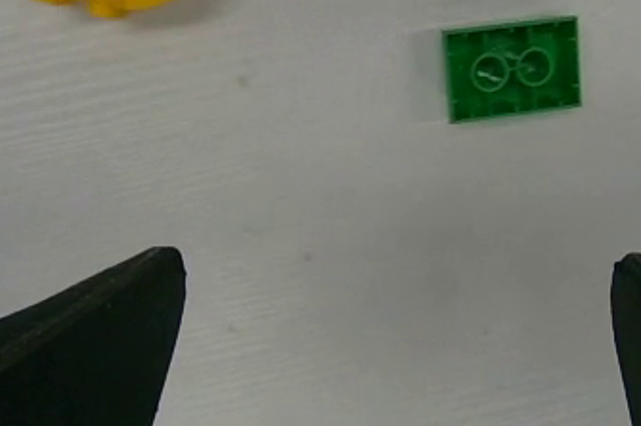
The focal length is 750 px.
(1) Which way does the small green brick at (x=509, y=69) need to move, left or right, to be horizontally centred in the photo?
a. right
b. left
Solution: b
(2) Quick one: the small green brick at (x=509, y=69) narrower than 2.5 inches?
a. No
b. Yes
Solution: b
